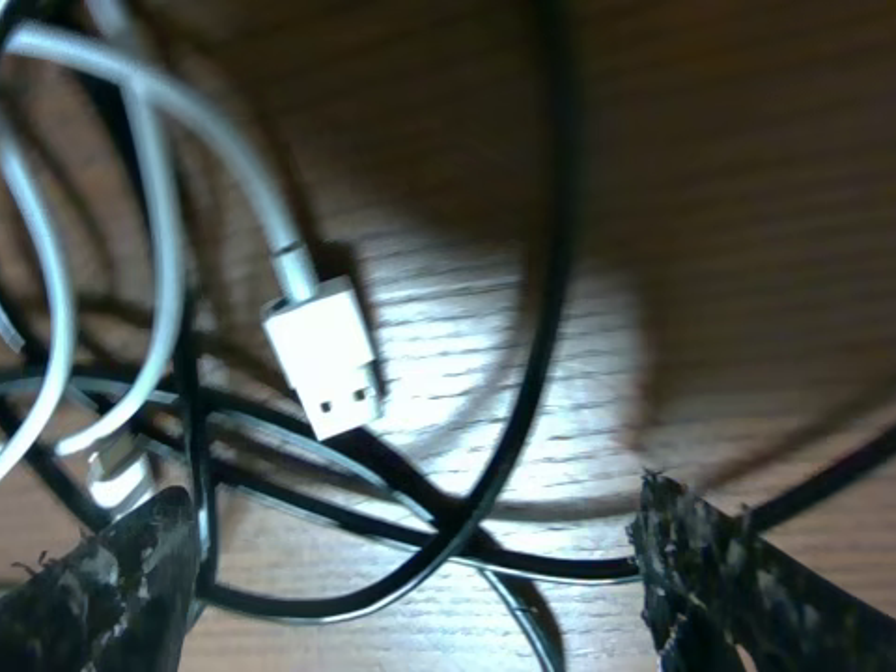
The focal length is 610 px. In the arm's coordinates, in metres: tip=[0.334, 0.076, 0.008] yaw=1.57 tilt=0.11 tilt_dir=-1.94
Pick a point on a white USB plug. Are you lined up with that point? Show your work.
White USB plug: at (316, 327)
Spot straight below the gripper: (414, 473)
Offset right in the picture ~ -0.016 m
Offset up in the picture ~ 0.031 m
Picture right, in the arm's axes = (cos(yaw), sin(yaw)) = (cos(1.57), sin(1.57)) = (0.001, 1.000)
Picture up, in the arm's axes = (-sin(yaw), cos(yaw)) = (-1.000, 0.001)
Move = offset right * picture right + offset up * picture up = -0.016 * (0.001, 1.000) + 0.031 * (-1.000, 0.001) = (-0.031, -0.016) m
Goal = tip + move = (0.334, 0.076) + (-0.031, -0.016) = (0.303, 0.060) m
Distance to move = sqrt((-0.031)**2 + (-0.016)**2) = 0.035 m
Lined up (within 0.02 m)? 0.035 >= 0.02, so no
